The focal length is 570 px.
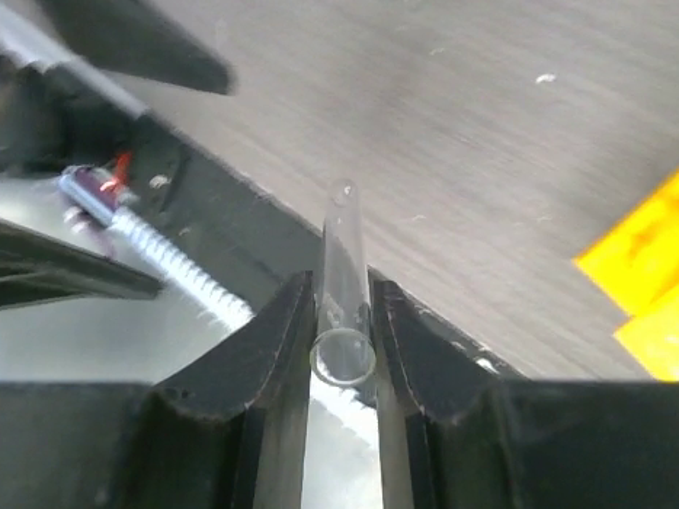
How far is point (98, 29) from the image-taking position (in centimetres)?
22.3

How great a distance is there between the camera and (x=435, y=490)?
0.05m

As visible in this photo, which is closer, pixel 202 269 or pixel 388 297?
pixel 388 297

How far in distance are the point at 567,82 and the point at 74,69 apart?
48.3 centimetres

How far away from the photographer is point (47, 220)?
0.65 meters

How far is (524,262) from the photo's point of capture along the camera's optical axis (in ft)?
1.34

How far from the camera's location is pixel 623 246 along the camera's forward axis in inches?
14.29

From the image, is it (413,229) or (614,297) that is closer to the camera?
(614,297)

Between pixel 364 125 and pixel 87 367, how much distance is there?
1.404ft

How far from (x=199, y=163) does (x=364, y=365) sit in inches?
17.24

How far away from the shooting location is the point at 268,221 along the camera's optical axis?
0.50 metres

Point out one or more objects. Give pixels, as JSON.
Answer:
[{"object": "test tube", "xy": [346, 230]}]

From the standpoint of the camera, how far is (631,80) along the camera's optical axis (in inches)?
14.01

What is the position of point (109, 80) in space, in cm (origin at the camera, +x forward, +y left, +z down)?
(56.9, 23.2, -17.6)

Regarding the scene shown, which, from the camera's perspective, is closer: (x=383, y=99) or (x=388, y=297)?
(x=388, y=297)

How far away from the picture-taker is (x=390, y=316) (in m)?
0.12

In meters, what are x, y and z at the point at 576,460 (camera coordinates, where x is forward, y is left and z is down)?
(0.031, -0.013, 0.011)

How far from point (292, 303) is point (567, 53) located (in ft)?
1.09
